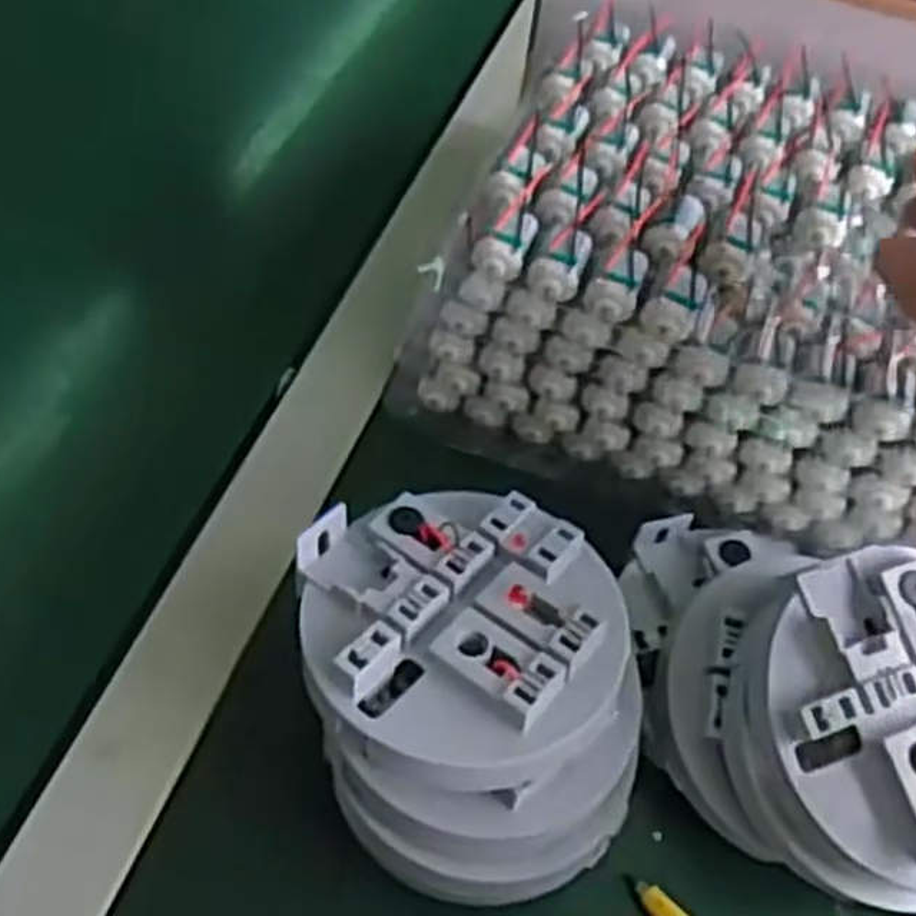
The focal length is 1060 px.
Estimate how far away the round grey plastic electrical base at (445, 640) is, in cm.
33.6
